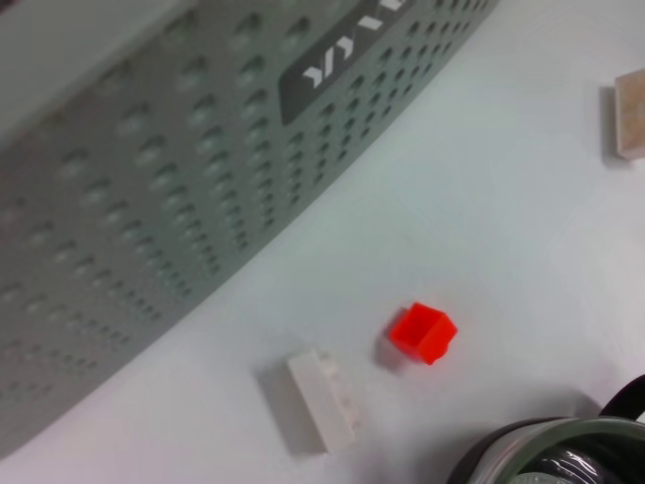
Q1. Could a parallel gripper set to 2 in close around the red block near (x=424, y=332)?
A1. Yes

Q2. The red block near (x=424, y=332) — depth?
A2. 198 mm from the camera.

